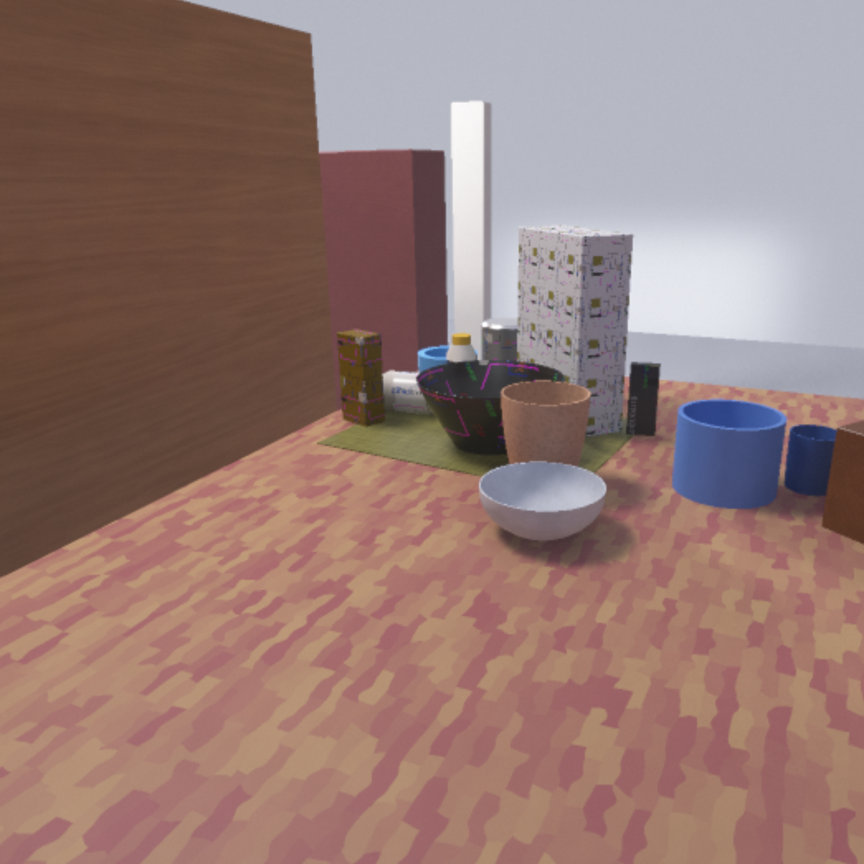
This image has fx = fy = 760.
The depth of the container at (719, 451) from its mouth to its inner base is 0.079m.
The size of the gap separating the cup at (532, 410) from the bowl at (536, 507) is 0.011m.
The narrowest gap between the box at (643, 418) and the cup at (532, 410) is 0.155m.
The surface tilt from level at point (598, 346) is 90°.
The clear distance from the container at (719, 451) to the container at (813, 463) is 0.013m.
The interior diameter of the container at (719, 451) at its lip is 0.098m.
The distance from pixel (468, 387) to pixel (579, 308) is 0.186m.
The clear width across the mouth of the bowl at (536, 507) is 0.117m.
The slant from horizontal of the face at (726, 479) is 90°.
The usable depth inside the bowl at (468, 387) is 0.082m.
